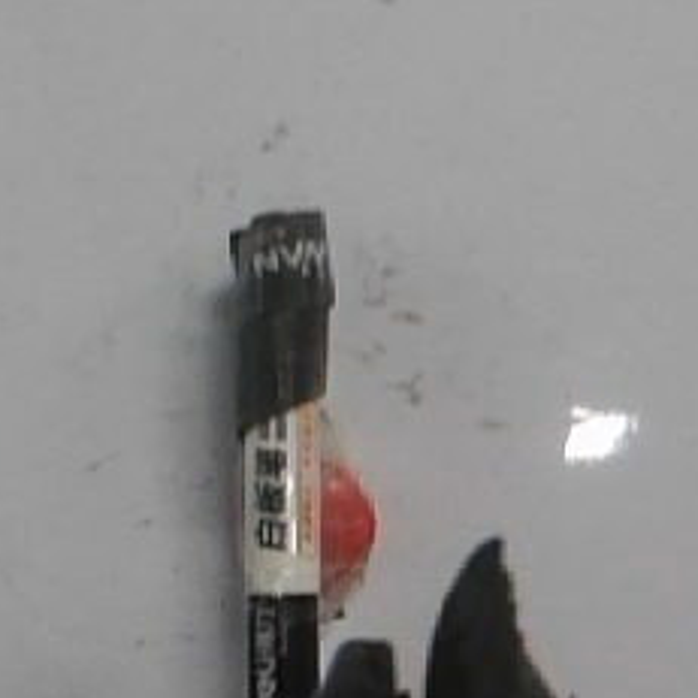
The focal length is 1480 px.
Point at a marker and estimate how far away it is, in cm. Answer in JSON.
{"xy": [285, 288], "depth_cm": 29.5}
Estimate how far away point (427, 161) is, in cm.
34.4
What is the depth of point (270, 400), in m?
0.293
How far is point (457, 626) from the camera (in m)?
0.110
